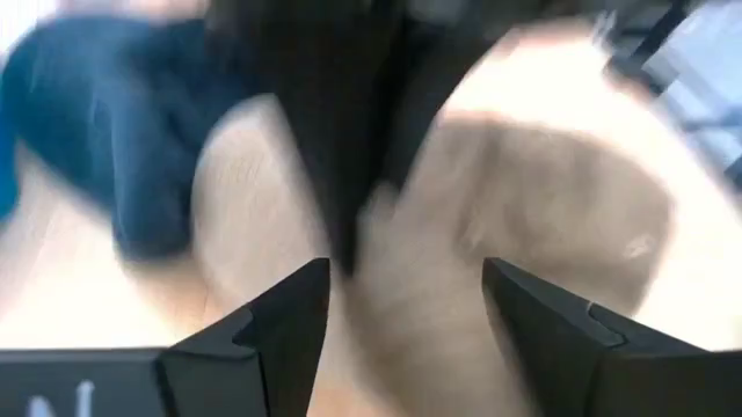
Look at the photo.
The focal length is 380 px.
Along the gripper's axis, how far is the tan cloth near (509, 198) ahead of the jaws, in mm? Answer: roughly 128 mm
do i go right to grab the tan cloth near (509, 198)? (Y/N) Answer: Y
